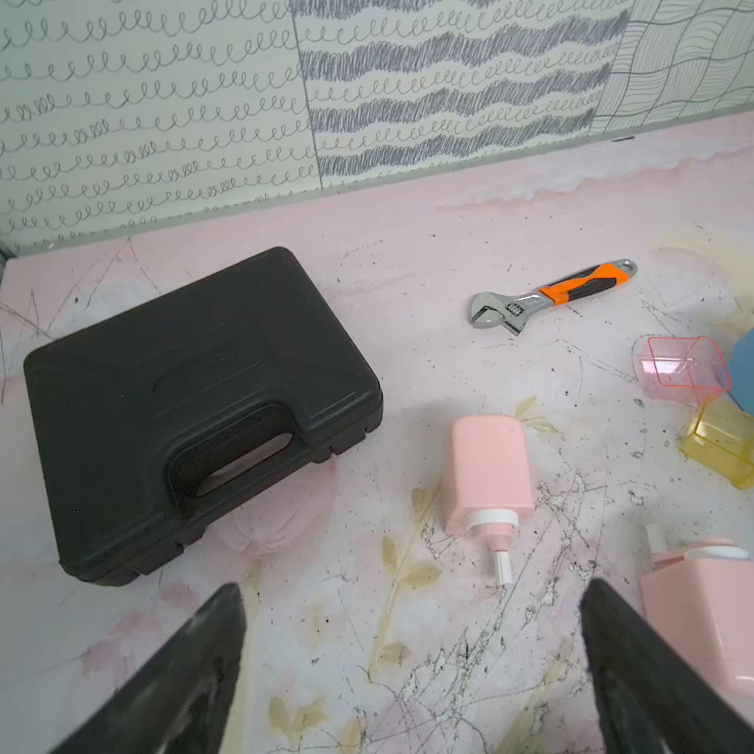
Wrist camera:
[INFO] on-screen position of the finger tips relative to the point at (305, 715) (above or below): above
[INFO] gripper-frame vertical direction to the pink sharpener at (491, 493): down
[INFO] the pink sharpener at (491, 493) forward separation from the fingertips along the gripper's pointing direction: 14.4 centimeters
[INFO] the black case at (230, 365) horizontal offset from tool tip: left: 14.3 centimeters
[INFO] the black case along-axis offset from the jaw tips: 23.4 centimeters
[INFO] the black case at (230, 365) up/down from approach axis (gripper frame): down: 6.1 centimeters
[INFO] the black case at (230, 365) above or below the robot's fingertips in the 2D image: above
